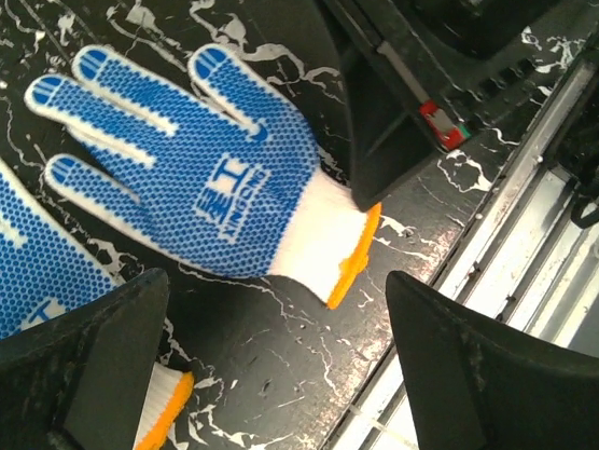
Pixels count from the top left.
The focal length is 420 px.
Distance of the point at x=584, y=243 relative to the point at x=252, y=296, in inches? 8.8
What's the camera depth reading for the point at x=233, y=90, in inches? 10.4
Checking: how far is the point at x=252, y=296 from my camera right now, in inches? 10.1
Are the camera and the point at x=507, y=341 separated by more than 5 inches? no
